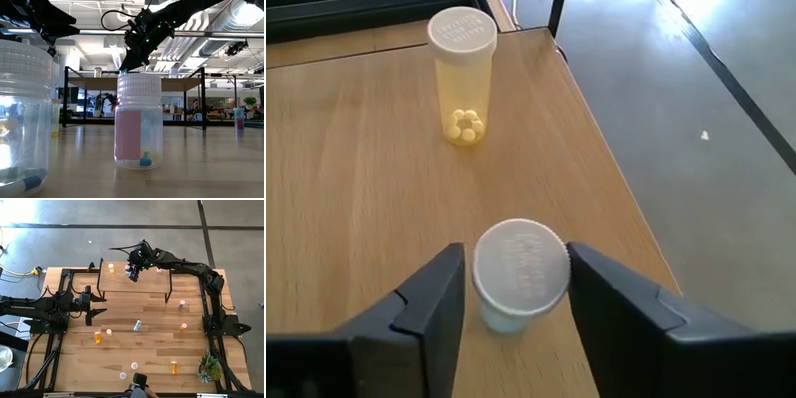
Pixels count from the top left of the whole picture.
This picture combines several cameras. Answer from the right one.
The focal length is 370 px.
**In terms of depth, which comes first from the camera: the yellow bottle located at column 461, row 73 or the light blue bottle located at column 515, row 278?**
The light blue bottle.

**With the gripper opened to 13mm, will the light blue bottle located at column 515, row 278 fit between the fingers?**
No.

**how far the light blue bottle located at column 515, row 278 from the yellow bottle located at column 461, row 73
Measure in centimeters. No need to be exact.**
About 9cm.

